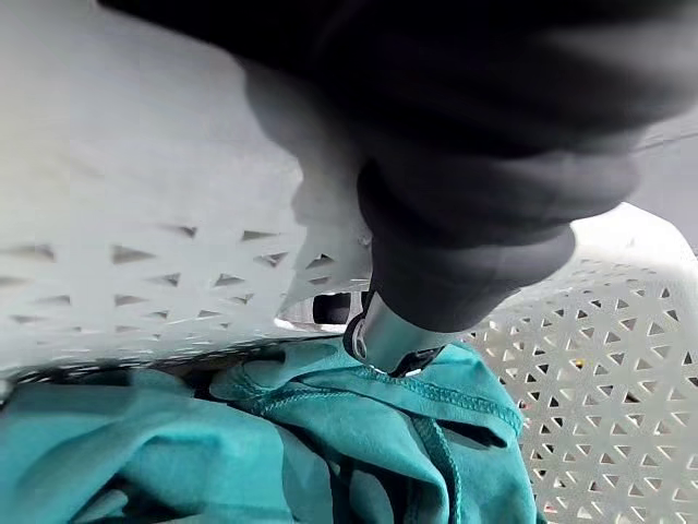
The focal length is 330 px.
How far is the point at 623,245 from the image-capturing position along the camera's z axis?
0.117 metres

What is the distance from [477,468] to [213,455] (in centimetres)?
10.3

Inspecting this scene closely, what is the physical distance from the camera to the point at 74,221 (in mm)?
49

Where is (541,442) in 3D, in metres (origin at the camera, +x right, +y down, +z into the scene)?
(0.119, 0.110, 0.212)

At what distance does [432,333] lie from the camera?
8.2 cm

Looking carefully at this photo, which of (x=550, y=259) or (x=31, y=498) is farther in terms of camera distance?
(x=31, y=498)

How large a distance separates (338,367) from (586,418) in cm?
16.5

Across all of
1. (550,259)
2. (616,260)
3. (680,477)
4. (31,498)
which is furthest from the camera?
(680,477)

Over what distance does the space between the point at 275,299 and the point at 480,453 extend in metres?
0.112

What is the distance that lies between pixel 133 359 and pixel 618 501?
0.261 meters

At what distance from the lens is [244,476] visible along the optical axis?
0.110 m

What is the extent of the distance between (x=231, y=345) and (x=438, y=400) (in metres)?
0.089

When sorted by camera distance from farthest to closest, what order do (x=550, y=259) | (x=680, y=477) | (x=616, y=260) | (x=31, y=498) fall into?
(x=680, y=477) > (x=616, y=260) > (x=31, y=498) > (x=550, y=259)

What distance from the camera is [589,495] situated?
196 mm

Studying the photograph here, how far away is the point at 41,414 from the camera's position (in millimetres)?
101

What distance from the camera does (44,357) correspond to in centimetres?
9.3

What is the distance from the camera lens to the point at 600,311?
19.0 centimetres

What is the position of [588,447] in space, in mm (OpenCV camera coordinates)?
(138, 105, 196)

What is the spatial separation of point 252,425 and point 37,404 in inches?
2.63

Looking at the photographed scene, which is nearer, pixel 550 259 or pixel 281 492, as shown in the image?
pixel 550 259

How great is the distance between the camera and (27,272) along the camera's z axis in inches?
2.24

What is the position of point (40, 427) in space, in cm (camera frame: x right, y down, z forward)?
(-9.7, 4.8, 9.9)

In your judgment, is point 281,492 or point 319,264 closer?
point 319,264
